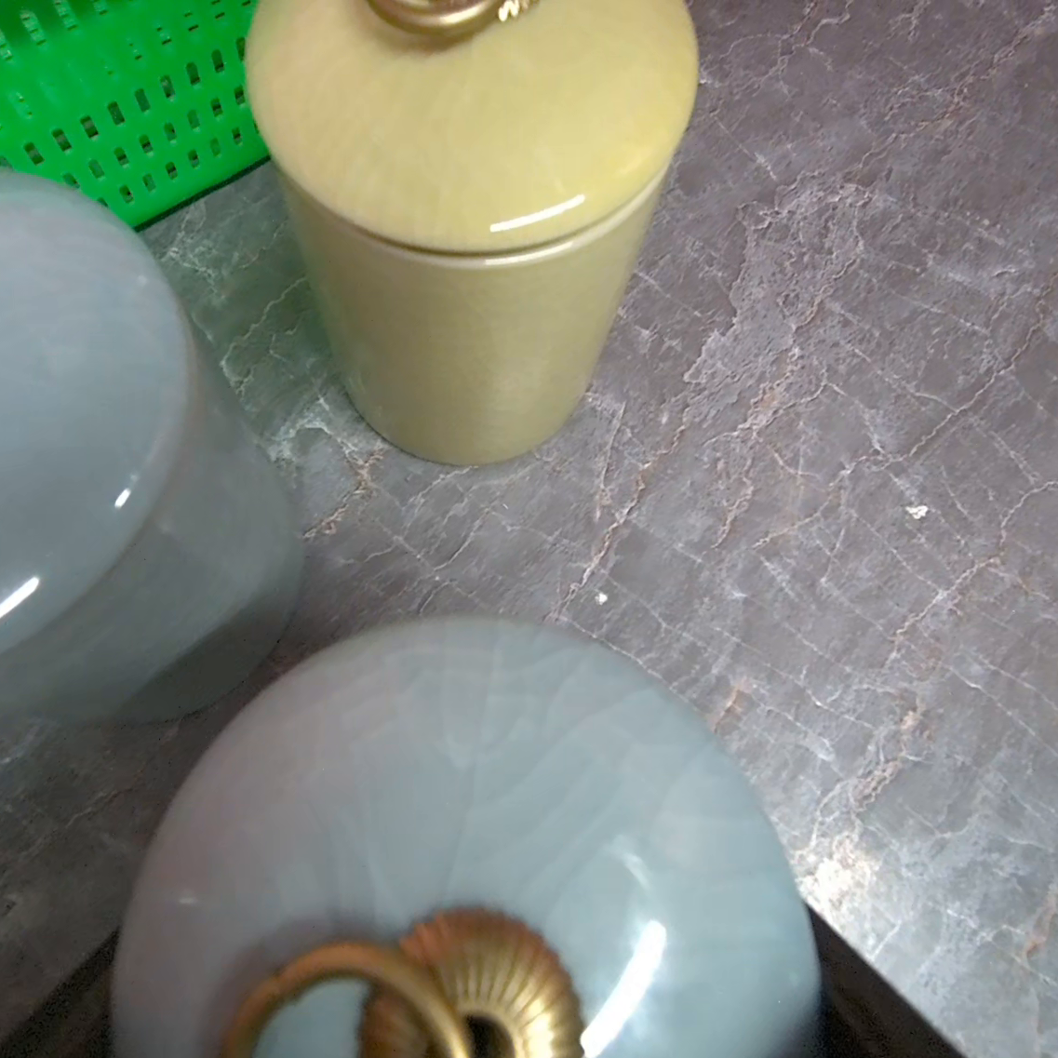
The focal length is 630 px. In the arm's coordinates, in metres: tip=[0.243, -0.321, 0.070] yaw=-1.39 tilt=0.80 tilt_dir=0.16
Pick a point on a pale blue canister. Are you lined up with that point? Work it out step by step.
Pale blue canister: pixel (450, 820)
Going straight down, the gripper lands at: (467, 908)
Offset right in the picture: about -0.002 m
Offset up in the picture: about 0.014 m
Picture right, in the arm's axes = (cos(yaw), sin(yaw)) = (cos(-1.39), sin(-1.39)) = (0.180, -0.984)
Picture up, in the arm's axes = (-sin(yaw), cos(yaw)) = (0.984, 0.180)
Move = offset right * picture right + offset up * picture up = -0.002 * (0.180, -0.984) + 0.014 * (0.984, 0.180) = (0.013, 0.004) m
Target = tip + move = (0.243, -0.321) + (0.013, 0.004) = (0.256, -0.317) m
Distance to move = sqrt(0.013^2 + 0.004^2) = 0.014 m
Lined up (within 0.02 m)? 0.014 < 0.02, so yes
